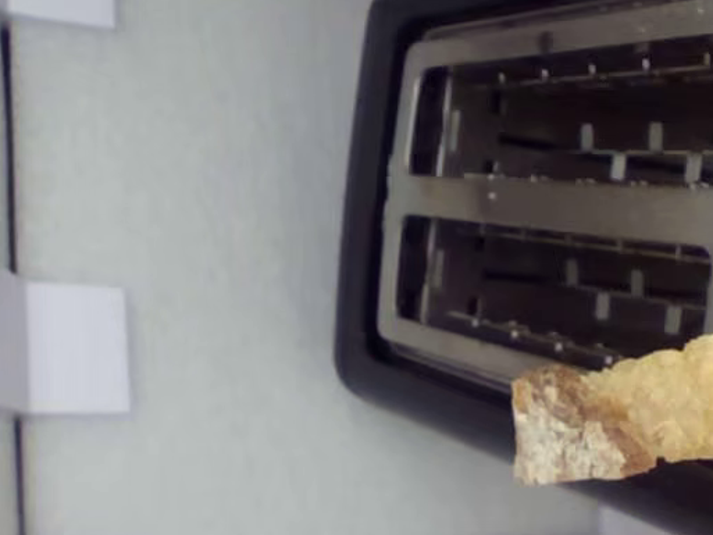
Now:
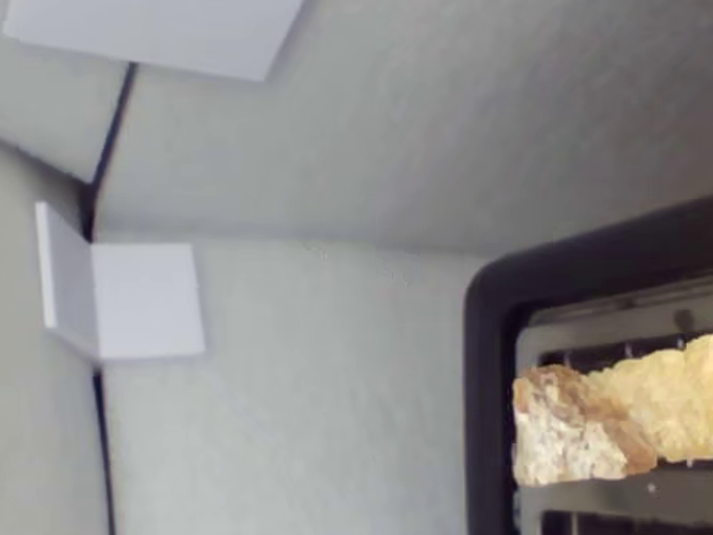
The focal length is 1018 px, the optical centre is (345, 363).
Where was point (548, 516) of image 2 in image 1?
[409, 220]
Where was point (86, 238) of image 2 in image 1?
out of view
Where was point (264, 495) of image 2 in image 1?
[160, 176]
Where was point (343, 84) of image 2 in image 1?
out of view
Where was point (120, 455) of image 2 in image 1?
[22, 114]
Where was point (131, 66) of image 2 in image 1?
out of view
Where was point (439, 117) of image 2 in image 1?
out of view
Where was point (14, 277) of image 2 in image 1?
out of view
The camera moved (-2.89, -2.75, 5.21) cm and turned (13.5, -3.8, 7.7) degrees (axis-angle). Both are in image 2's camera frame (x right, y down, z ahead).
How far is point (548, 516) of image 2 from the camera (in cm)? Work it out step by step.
In image 1: (409, 220)
Lens distortion: small
With the camera's turn undone = (409, 220) rotated by (-13.5, 3.8, -7.7) degrees = (473, 448)
Shift in x = 473 - 548 = -75 px
Pixels from centre = 473 - 345 = 128 px
Depth = (focal length * move right - pixels from centre * move ahead) / shift = (1018 * (-2.89) - 128 * 5.21) / (-75) = (-2942.02 - 666.88) / (-75) = -3608.9 / (-75) = 48.1 cm
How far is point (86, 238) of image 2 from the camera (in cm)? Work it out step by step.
In image 1: out of view, so can't triangulate
Depth by eye ≈ 65.3 cm
